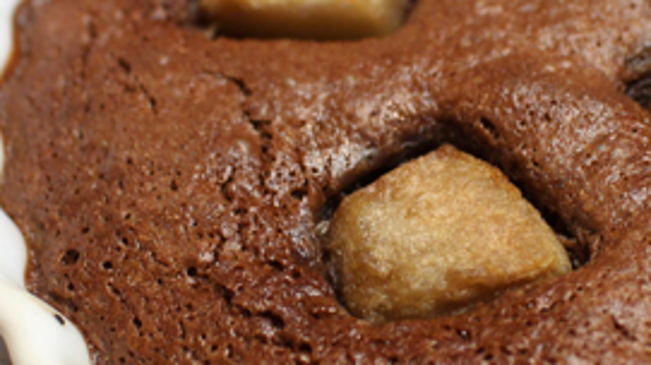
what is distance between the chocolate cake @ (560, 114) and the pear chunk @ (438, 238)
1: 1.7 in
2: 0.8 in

2

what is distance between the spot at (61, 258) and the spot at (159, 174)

0.5 in.

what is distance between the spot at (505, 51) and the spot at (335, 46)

0.8 in.

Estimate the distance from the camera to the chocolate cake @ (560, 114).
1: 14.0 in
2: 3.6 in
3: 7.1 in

3

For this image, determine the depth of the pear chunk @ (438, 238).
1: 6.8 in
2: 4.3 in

1

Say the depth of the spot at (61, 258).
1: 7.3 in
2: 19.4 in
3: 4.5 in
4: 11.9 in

1

